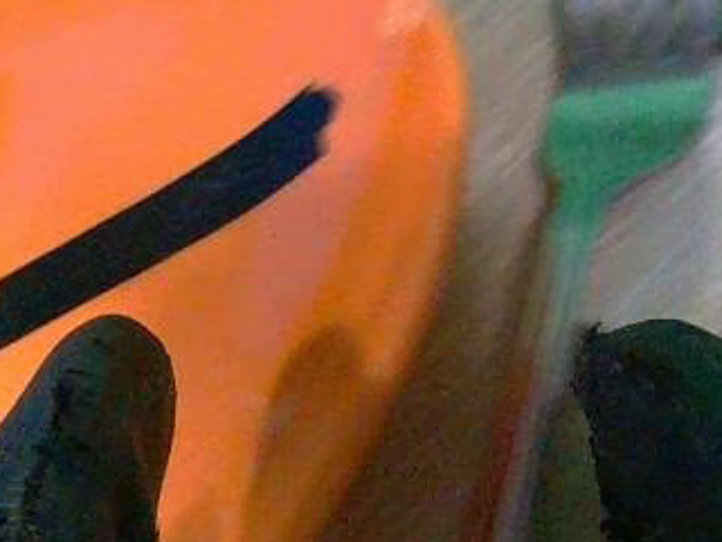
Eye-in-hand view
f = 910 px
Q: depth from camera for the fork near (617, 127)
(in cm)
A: 14.7 cm
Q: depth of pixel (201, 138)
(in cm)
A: 17.7 cm
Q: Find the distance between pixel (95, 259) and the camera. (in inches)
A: 7.0 in
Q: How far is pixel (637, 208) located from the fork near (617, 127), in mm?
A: 14 mm
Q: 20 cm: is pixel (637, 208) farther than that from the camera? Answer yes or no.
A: no
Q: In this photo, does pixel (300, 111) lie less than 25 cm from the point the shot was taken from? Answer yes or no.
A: yes
